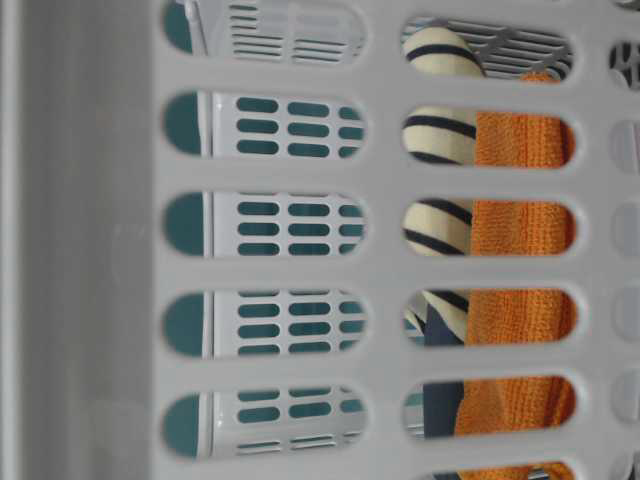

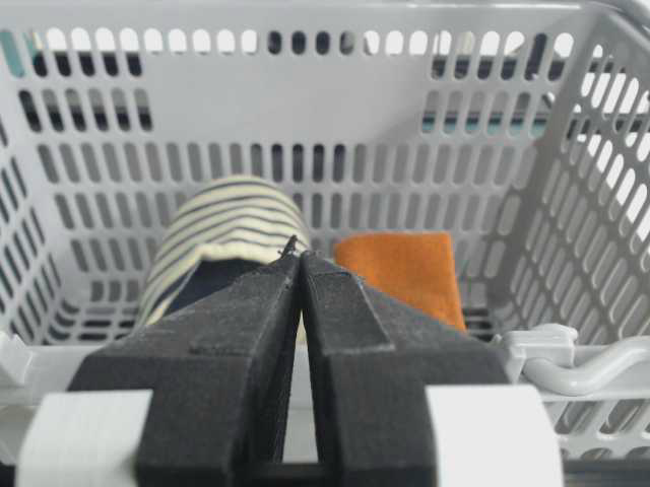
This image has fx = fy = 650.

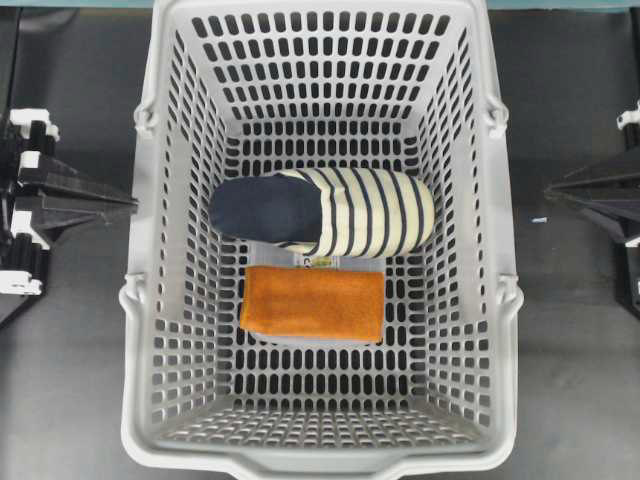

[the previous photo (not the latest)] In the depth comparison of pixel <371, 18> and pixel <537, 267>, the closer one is pixel <371, 18>.
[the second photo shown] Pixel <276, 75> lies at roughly 17.0 in from the camera.
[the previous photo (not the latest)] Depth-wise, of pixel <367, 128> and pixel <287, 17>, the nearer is pixel <287, 17>.
